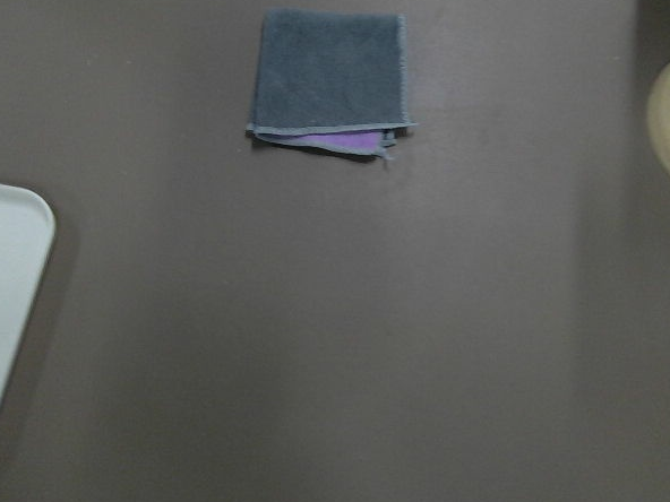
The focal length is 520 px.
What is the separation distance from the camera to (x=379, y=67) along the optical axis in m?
0.441

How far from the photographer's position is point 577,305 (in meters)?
0.410

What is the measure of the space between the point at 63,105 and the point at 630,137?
0.485m

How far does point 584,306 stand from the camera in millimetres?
409

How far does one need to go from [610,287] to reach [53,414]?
0.439m

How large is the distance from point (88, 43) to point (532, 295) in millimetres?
436

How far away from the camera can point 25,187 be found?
0.430 metres

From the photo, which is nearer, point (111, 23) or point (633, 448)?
point (633, 448)

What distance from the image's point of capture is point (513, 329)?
15.98 inches

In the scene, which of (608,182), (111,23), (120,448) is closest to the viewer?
(120,448)

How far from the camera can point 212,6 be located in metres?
0.468

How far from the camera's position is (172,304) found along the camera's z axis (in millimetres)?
409

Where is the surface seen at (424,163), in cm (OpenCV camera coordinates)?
(7.5, -7.3, 43.5)

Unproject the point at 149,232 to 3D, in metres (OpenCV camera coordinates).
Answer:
(-0.150, -0.015, 0.422)

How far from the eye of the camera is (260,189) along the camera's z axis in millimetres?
430

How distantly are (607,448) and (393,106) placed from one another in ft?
1.024

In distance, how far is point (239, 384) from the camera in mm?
396

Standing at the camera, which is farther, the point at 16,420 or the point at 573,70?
the point at 573,70

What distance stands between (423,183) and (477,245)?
0.067 meters

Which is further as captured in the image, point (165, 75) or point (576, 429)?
point (165, 75)

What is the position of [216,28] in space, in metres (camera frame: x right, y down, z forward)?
(-0.106, -0.199, 0.463)

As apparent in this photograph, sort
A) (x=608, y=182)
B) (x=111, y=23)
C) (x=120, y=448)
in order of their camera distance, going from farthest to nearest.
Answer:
(x=111, y=23)
(x=608, y=182)
(x=120, y=448)

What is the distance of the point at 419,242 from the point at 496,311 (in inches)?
3.16
